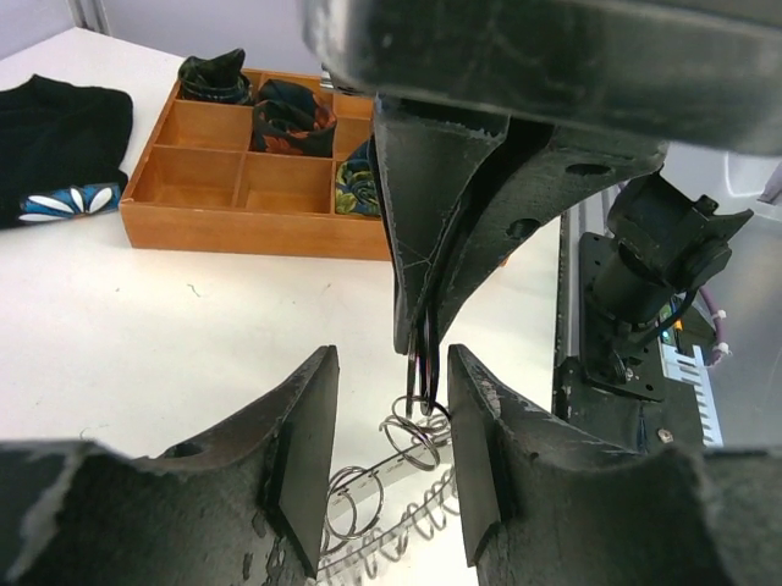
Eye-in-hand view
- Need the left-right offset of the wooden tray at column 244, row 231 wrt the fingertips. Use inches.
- Roughly 5.0 inches left for the wooden tray at column 244, row 231.
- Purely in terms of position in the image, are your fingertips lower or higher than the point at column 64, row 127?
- The fingertips are lower in the image.
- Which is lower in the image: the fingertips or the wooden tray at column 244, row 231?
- In the image, the fingertips appear lower than the wooden tray at column 244, row 231.
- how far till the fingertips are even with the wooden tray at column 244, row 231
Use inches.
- The wooden tray at column 244, row 231 is 8.7 inches ahead.
